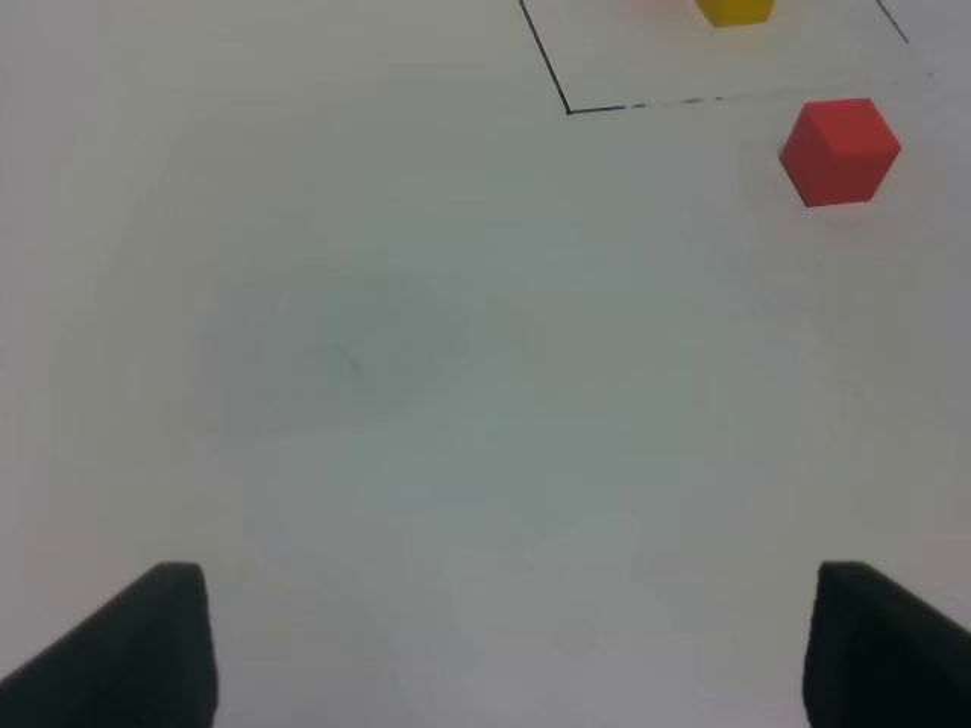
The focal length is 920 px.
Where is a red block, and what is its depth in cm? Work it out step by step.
Location: (841, 150)
Edge pixels: (781, 156), (901, 148)
Size in the image = √((901 - 781)² + (156 - 148)²) = 120 px
True size ≈ 6.0 cm
Depth = focal length × true size / size in the image = 920 × 6.0 / 120 = 46.0 cm
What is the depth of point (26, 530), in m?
0.35
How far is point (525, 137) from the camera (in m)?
0.49
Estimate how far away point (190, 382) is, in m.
0.39
